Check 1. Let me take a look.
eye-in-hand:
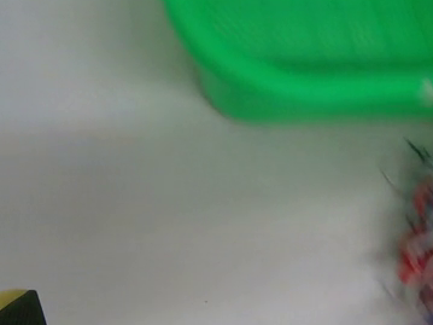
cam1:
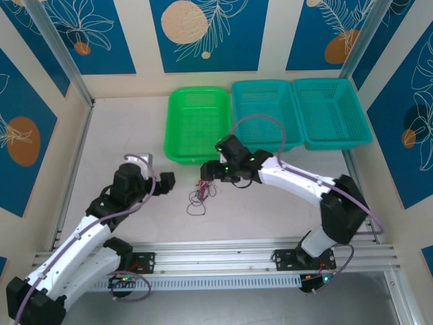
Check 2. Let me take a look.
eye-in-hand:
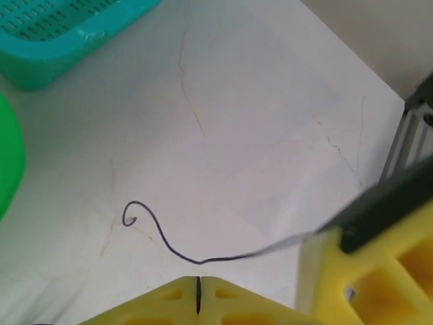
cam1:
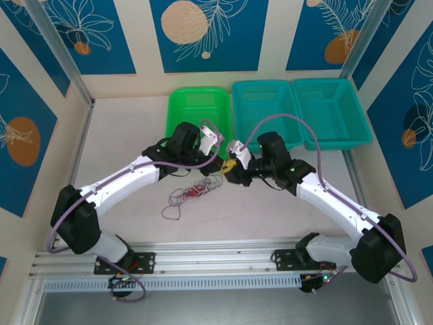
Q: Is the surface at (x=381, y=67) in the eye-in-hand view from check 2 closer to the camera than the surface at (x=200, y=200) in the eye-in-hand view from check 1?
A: No.
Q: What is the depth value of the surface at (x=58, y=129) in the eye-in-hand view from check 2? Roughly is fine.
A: 283 mm.
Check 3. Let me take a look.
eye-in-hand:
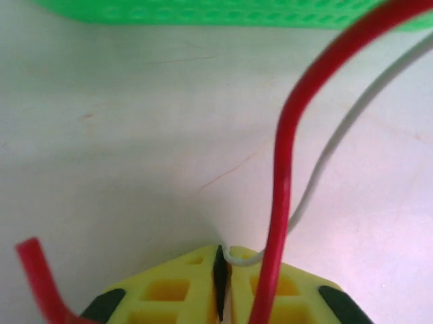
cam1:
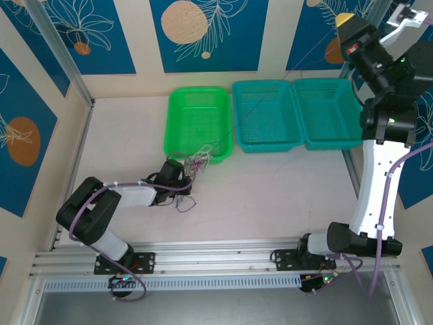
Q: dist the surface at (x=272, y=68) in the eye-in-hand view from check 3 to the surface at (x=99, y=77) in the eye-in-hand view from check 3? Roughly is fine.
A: 64 mm.
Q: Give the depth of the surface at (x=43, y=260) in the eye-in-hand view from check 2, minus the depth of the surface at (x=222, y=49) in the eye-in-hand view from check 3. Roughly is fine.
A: 142 mm.
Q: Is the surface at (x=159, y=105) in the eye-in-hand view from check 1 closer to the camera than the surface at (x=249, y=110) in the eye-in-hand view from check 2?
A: Yes.
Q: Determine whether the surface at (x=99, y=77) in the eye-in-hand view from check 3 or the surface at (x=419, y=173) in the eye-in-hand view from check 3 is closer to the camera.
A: The surface at (x=99, y=77) in the eye-in-hand view from check 3.
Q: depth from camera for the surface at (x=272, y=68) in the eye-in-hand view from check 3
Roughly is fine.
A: 105 mm.
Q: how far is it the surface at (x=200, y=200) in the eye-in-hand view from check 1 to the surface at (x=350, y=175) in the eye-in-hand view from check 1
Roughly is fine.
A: 96 mm.
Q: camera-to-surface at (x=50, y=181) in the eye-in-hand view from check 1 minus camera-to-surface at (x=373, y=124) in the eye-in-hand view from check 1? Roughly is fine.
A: -53 mm.
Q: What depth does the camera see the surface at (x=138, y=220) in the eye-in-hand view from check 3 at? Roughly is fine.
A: 84 mm.
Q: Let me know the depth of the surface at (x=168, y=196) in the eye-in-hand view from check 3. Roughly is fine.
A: 87 mm.
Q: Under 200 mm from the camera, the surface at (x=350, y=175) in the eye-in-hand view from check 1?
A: No.
